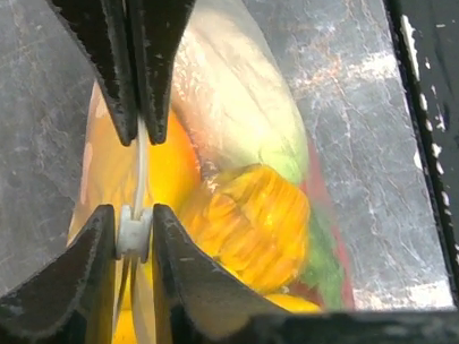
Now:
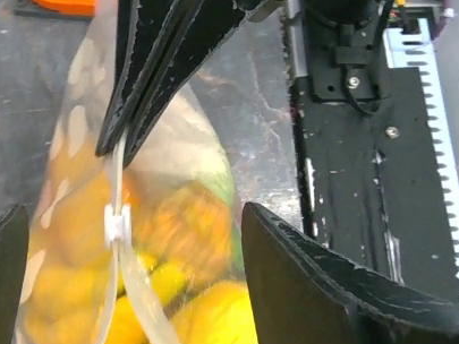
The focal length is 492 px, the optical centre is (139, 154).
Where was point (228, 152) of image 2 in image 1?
[300, 29]
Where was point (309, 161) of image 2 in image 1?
[406, 18]
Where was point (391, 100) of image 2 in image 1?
out of view
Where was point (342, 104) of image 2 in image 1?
out of view
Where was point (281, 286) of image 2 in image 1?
on the gripper
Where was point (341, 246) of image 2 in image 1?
out of view
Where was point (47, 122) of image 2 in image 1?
hidden
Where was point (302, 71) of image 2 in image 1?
out of view
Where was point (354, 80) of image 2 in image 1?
out of view
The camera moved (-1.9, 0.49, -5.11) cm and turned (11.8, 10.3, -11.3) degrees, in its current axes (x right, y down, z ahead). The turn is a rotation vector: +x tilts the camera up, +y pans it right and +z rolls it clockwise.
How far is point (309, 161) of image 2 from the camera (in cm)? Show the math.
Match in image 1: (406, 18)
Lens distortion: small
Without the rotation = (406, 18) rotated by (-11.8, -10.3, 11.3) degrees = (306, 169)
Disparity in y = 169 - 161 = 8 px, too small to triangulate
Depth by eye ~ 42.4 cm
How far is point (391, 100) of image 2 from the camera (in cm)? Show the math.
Match in image 1: out of view, so can't triangulate
Depth by eye ~ 43.4 cm
